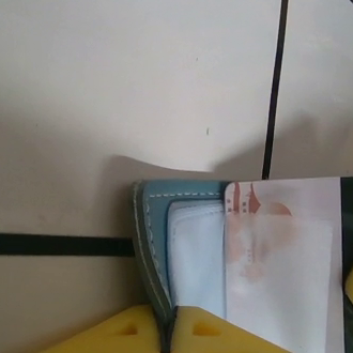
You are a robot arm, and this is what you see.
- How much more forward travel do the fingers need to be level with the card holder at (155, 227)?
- 0.8 cm
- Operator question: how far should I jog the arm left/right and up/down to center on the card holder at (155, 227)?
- 0.2 cm left, 2.2 cm up
